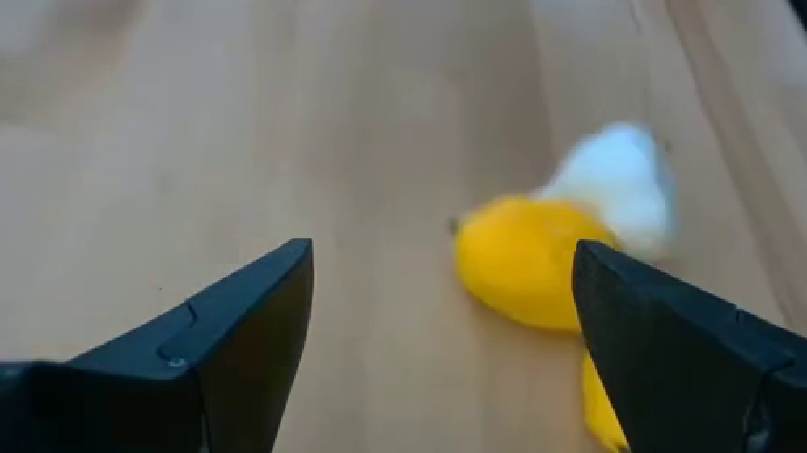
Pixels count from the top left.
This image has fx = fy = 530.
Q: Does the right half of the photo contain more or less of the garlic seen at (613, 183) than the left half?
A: more
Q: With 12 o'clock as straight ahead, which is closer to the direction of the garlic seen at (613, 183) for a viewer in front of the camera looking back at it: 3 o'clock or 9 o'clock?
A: 9 o'clock
